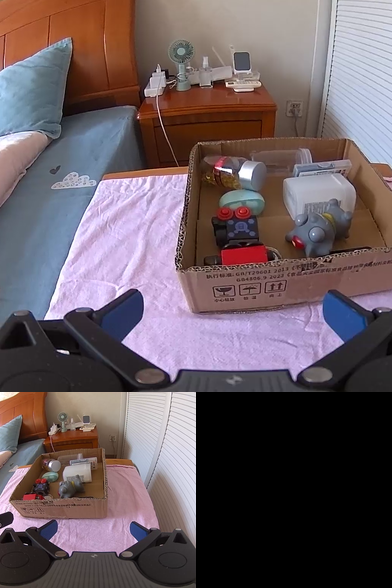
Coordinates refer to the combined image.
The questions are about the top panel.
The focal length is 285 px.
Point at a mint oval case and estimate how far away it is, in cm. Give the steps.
Position in the image: (242, 202)
Edge pixels: (223, 195), (264, 205)
Size in pixels = sqrt((264 - 223)**2 + (205 - 195)**2) = 42 px
True size ~ 5.7 cm
Distance = focal length * true size / size in pixels = 285 * 5.7 / 42 = 38.7 cm
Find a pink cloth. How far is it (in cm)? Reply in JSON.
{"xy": [130, 228], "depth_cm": 38.6}
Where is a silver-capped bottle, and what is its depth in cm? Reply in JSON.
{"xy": [237, 173], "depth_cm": 37.2}
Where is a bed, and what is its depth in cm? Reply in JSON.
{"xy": [8, 205], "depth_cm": 56.0}
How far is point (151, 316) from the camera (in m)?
0.29
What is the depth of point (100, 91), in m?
0.95
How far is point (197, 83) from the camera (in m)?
1.05
